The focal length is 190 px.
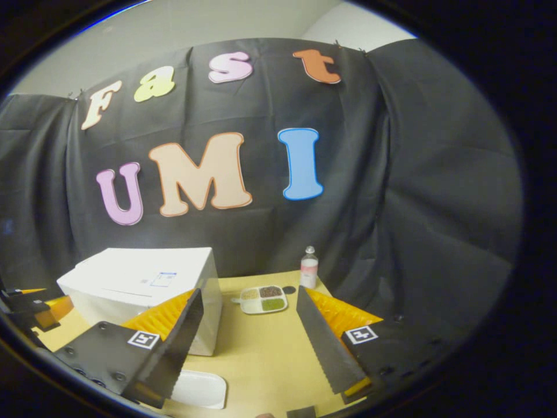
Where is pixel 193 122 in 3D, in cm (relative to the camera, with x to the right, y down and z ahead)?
(-31.1, -38.5, 58.8)

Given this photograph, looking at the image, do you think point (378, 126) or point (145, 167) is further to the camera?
point (378, 126)

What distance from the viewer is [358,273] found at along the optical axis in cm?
81.4

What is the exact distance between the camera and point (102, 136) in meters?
0.514

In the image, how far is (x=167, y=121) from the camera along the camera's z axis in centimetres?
56.9

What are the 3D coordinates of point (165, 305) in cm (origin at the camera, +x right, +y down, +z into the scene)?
(-7.6, 7.8, 9.4)

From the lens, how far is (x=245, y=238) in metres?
0.709

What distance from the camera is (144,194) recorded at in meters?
0.612

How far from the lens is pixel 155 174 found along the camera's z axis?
60.3 cm

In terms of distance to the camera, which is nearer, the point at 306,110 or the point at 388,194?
the point at 306,110

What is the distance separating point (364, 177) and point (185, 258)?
0.749 meters

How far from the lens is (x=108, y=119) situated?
50.0 centimetres

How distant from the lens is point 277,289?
626 millimetres

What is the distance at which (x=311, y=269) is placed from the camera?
0.595 m

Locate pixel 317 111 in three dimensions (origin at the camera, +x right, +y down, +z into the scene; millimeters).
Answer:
(176, -443, 640)

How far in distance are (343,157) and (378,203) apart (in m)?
0.279

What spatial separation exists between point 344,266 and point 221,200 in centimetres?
65.6

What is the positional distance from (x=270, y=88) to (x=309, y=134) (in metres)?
0.268

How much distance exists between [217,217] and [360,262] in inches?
27.61

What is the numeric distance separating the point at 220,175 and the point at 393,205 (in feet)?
2.395
